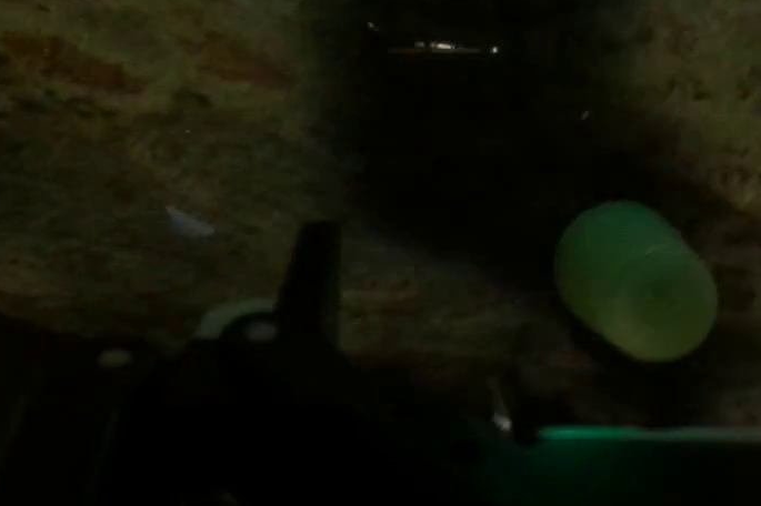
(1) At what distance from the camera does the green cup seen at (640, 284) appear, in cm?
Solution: From the viewpoint of this photo, the green cup seen at (640, 284) is 39.7cm away.
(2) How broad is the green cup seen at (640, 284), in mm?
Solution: The breadth of the green cup seen at (640, 284) is about 68mm.
